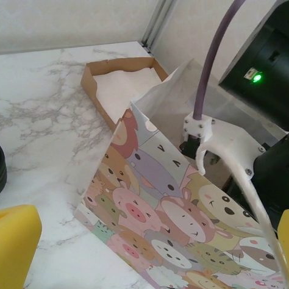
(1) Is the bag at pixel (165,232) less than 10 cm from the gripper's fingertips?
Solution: no
